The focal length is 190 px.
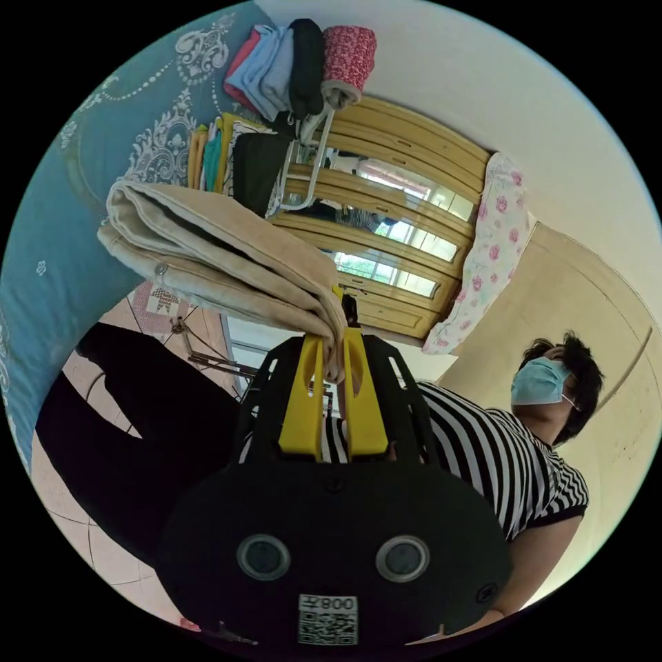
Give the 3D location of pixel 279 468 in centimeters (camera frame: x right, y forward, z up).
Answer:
(-1.7, 4.9, -4.0)

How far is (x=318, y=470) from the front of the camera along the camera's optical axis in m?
0.049

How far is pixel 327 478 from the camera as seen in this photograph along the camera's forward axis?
0.047 meters

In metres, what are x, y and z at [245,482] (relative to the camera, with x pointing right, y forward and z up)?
(-0.027, 0.044, -0.043)

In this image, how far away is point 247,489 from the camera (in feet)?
0.140

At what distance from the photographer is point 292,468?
1.94 inches

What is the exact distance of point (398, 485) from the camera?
45 mm

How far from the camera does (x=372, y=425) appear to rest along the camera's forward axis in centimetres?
6.9

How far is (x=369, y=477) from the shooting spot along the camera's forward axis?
4.7cm

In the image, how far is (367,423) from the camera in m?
0.070

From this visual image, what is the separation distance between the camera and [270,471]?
48 mm
